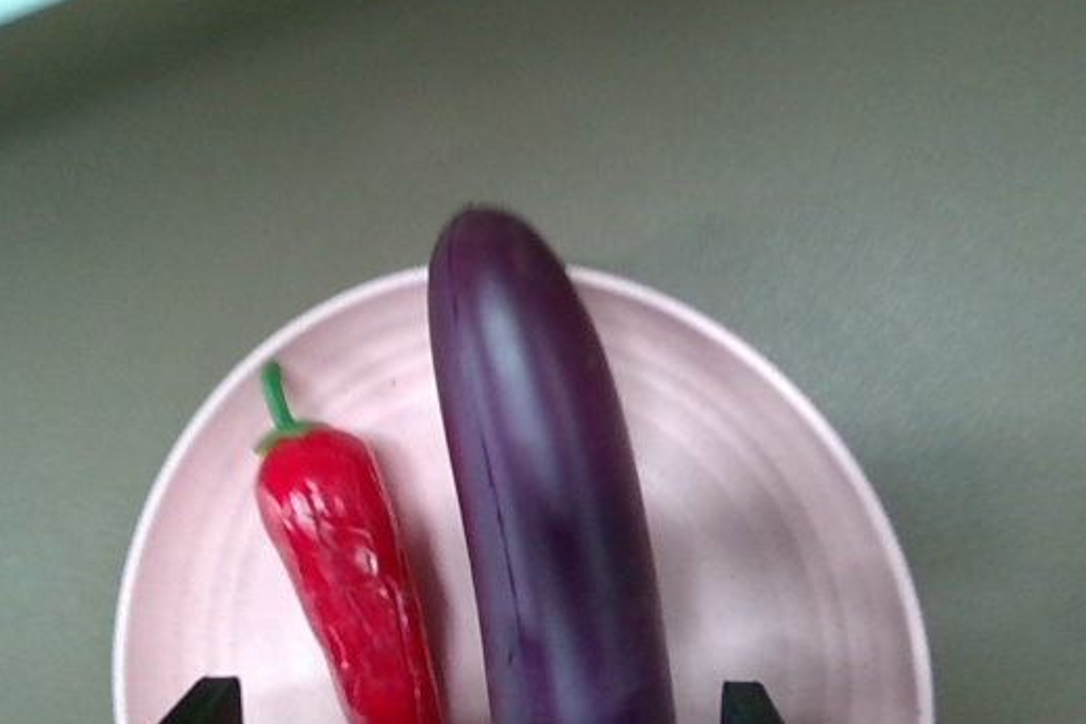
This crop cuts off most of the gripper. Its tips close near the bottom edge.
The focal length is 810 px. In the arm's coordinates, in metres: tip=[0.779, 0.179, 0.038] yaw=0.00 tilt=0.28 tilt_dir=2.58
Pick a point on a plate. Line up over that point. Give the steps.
Plate: pixel (787, 591)
Where the gripper would land: (485, 696)
Offset right in the image ≈ 0.062 m
Offset up in the image ≈ 0.014 m
Image right, in the arm's axes = (cos(yaw), sin(yaw)) = (cos(0.00), sin(0.00)) = (1.000, 0.000)
Image up, in the arm's axes = (-sin(yaw), cos(yaw)) = (0.000, 1.000)
Move = offset right · image right + offset up · image up = 0.062 · (1.000, 0.000) + 0.014 · (0.000, 1.000) = (0.062, 0.014) m
New position = tip + move = (0.779, 0.179) + (0.062, 0.014) = (0.841, 0.193) m
Length of the move = √(0.062² + 0.014²) = 0.064 m
Lined up already (within 0.02 m)? 0.064 ≥ 0.02, so no
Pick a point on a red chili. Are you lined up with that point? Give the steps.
Red chili: pixel (327, 515)
Where the gripper would land: (485, 696)
Offset right in the image ≈ -0.044 m
Offset up in the image ≈ 0.035 m
Image right, in the arm's axes = (cos(yaw), sin(yaw)) = (cos(0.00), sin(0.00)) = (1.000, 0.000)
Image up, in the arm's axes = (-sin(yaw), cos(yaw)) = (0.000, 1.000)
Move = offset right · image right + offset up · image up = -0.044 · (1.000, 0.000) + 0.035 · (0.000, 1.000) = (-0.044, 0.035) m
New position = tip + move = (0.779, 0.179) + (-0.044, 0.035) = (0.735, 0.214) m
Length of the move = √((-0.044)² + 0.035²) = 0.056 m
Lined up (within 0.02 m)? 0.056 ≥ 0.02, so no
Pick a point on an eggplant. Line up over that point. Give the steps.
Eggplant: pixel (526, 392)
Where the gripper would land: (485, 696)
Offset right in the image ≈ 0.013 m
Offset up in the image ≈ 0.061 m
Image right, in the arm's axes = (cos(yaw), sin(yaw)) = (cos(0.00), sin(0.00)) = (1.000, 0.000)
Image up, in the arm's axes = (-sin(yaw), cos(yaw)) = (0.000, 1.000)
Move = offset right · image right + offset up · image up = 0.013 · (1.000, 0.000) + 0.061 · (0.000, 1.000) = (0.013, 0.061) m
New position = tip + move = (0.779, 0.179) + (0.013, 0.061) = (0.792, 0.240) m
Length of the move = √(0.013² + 0.061²) = 0.062 m
Lined up already (within 0.02 m)? 0.062 ≥ 0.02, so no
